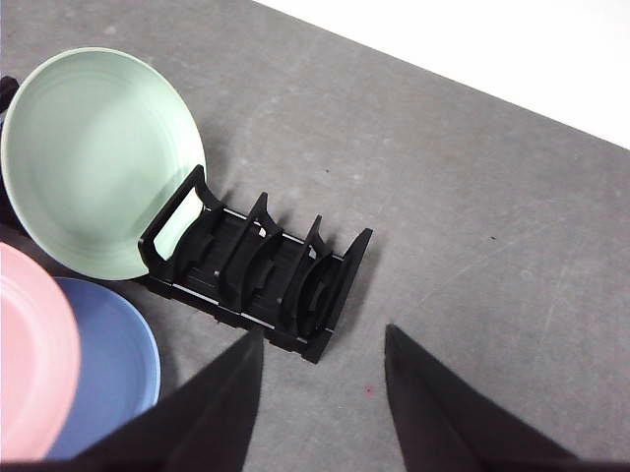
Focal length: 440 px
Looking at this frame, how far are the fingertips from the green plate near 94,156, in cm? Roughly is fine. Tell me briefly.
=> Around 35cm to the green plate near 94,156.
Does the black dish rack near 260,270 lie closer than 70cm to the tips of the claw? (yes/no)
=> Yes.
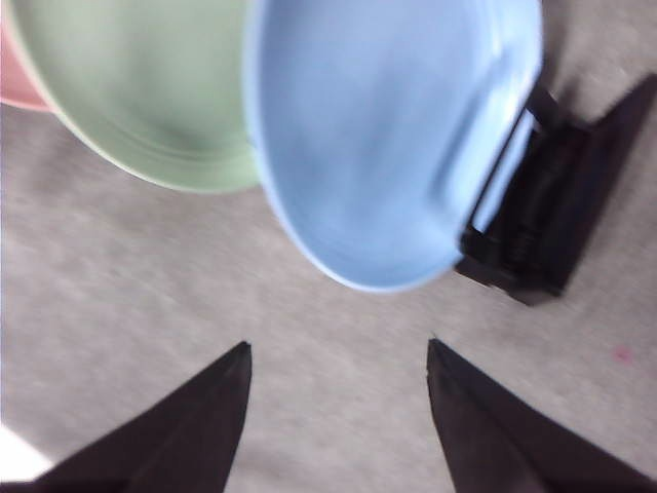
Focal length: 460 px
Looking at this frame, how far are the fingertips from the blue plate near 380,135, in cm? Roughly is fine. Tell me briefly.
=> Around 16cm to the blue plate near 380,135.
